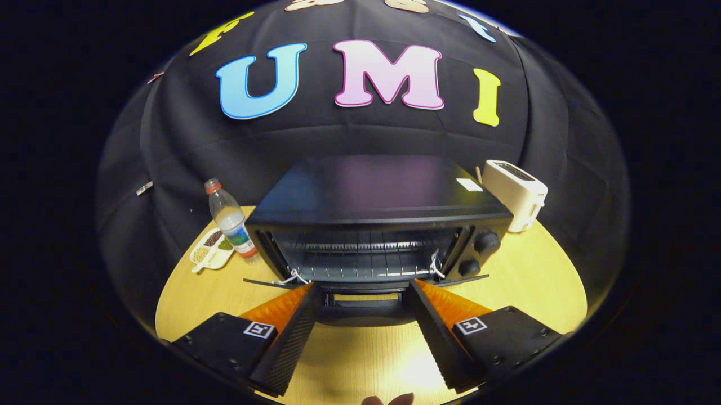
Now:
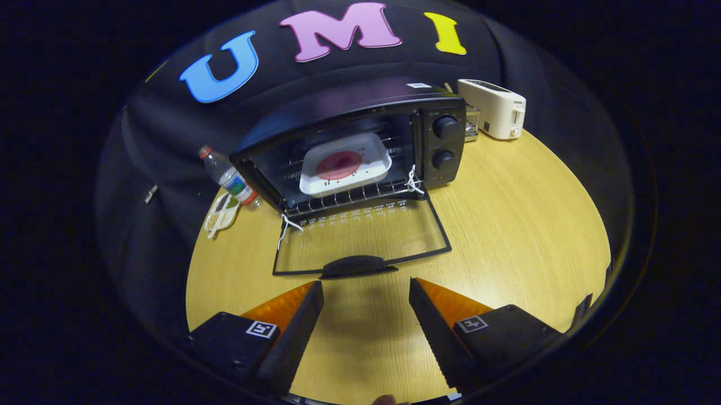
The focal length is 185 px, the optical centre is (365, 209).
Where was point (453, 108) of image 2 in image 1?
[500, 224]
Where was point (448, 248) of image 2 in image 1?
hidden
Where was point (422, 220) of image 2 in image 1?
hidden
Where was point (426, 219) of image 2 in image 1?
hidden
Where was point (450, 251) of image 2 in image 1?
hidden
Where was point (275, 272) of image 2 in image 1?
hidden
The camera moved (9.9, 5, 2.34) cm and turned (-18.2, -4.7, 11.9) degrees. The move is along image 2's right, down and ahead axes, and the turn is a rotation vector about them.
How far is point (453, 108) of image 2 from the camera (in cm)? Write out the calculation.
Same point in image 1: (500, 224)
Lens distortion: too large to triangulate
Depth by eye ≈ 16.7 cm
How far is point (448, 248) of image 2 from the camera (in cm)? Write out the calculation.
Same point in image 1: hidden, so can't triangulate
Depth by eye ≈ 22.9 cm
